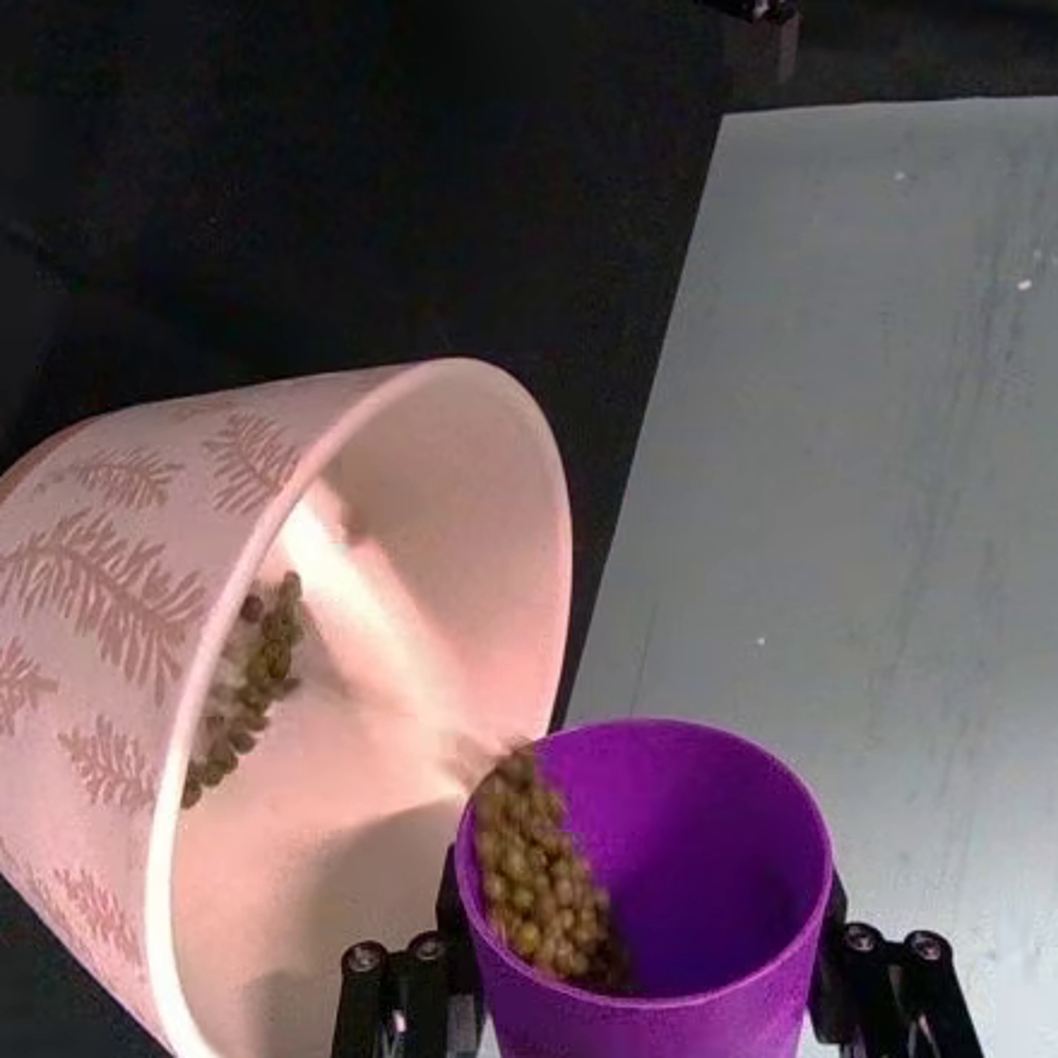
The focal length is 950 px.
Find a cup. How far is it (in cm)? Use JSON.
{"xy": [405, 486], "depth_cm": 22.5}
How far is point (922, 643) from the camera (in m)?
0.708
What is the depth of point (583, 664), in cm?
78.8
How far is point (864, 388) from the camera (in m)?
0.761
